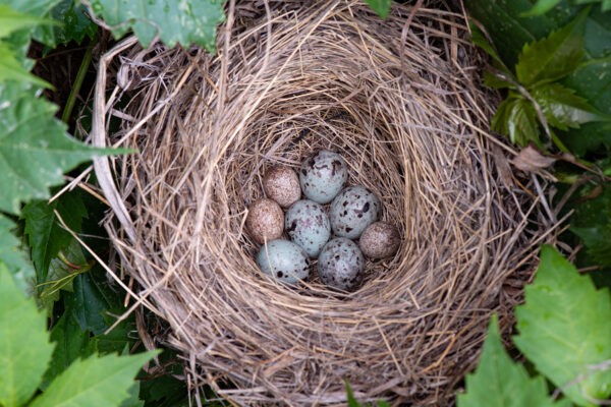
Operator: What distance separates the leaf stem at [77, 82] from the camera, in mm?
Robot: Its depth is about 301 mm.
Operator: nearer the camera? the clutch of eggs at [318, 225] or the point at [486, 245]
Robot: The point at [486, 245], it seems.
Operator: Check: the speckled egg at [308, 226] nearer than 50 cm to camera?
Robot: Yes
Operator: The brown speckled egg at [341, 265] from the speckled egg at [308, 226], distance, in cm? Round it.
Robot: Straight line: 3 cm.
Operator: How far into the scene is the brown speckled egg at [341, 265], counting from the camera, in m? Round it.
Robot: I'd say 0.32 m.
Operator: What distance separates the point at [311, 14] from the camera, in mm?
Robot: Roughly 294 mm.
